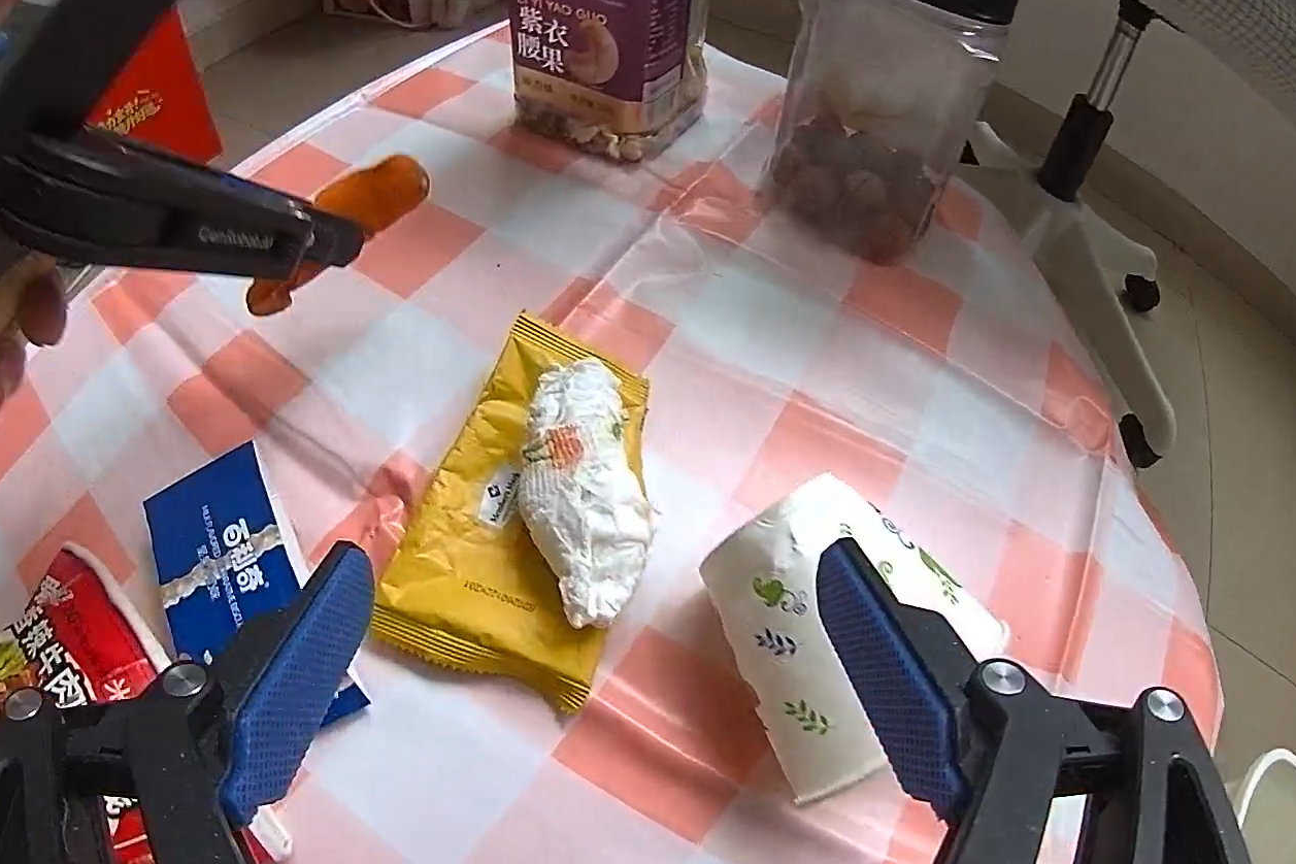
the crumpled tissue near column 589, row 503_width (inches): 1.6
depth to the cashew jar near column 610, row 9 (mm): 269
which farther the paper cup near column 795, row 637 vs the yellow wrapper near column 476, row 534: yellow wrapper
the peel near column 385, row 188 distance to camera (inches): 8.9
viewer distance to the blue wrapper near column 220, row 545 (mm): 191
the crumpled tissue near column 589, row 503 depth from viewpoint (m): 0.193
